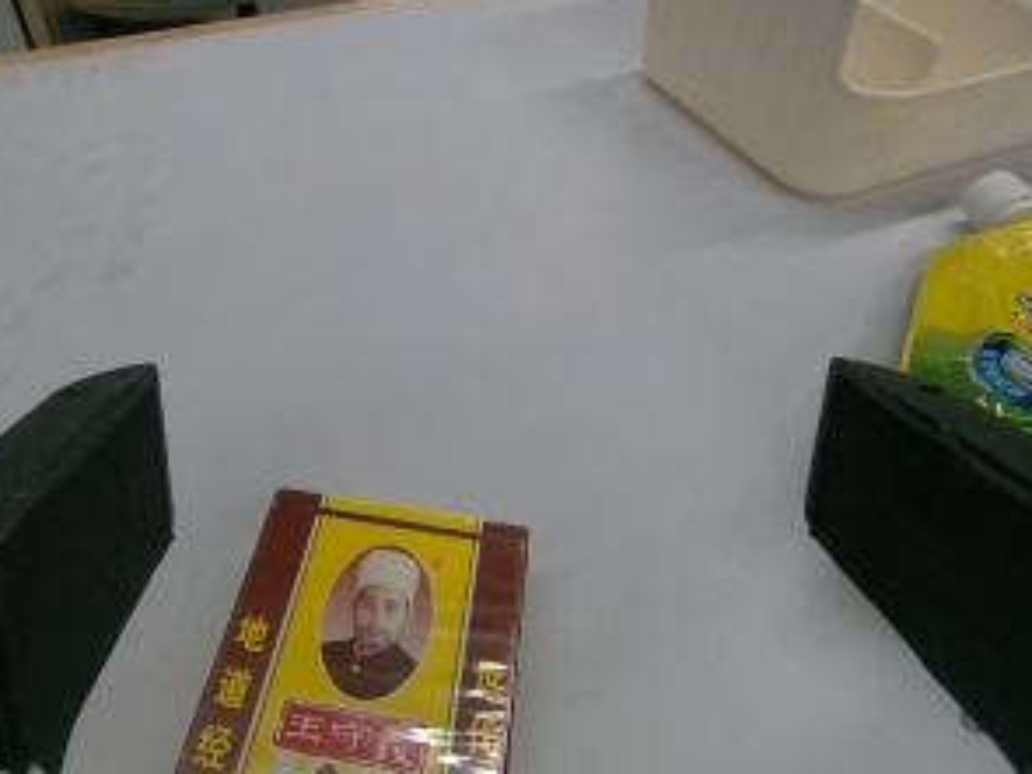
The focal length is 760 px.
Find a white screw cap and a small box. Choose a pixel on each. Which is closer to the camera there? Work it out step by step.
White screw cap: at (998, 197), depth ~ 27.0 cm
Small box: at (362, 684), depth ~ 14.6 cm
Compare the depths: 14.6 < 27.0
Closer to the camera: small box
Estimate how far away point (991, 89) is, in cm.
27.0
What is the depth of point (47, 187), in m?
0.301
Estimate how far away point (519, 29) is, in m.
0.408
